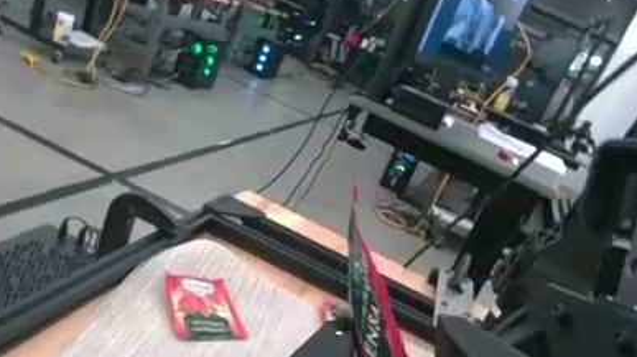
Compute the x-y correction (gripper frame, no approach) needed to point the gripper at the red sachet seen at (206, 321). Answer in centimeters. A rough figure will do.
Left: 13 cm / down: 17 cm
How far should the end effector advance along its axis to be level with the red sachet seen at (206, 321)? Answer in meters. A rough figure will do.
0.31 m
